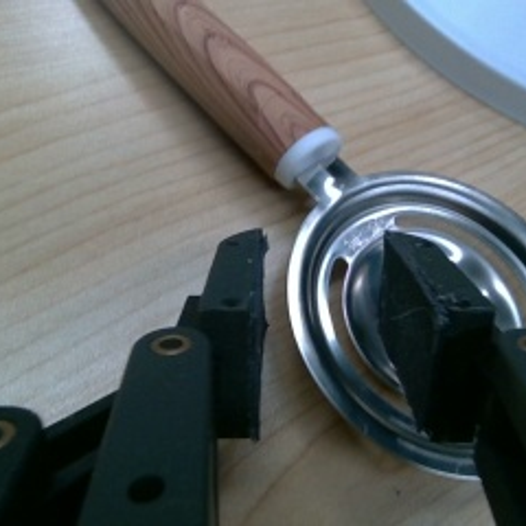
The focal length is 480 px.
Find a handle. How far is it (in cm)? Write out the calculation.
Location: (207, 58)
Edge pixels: (198, 100), (250, 48)
Span in the image = sqrt((250 - 198)**2 + (100 - 48)**2) = 74 px
True span ~ 1.9 cm
Distance from the camera = focal length * true span / span in the image = 480 * 1.9 / 74 = 12.3 cm
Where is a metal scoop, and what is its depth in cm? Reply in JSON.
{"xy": [421, 204], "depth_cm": 11.6}
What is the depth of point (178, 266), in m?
0.112
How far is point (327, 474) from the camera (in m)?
0.097
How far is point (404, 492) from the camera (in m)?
0.099
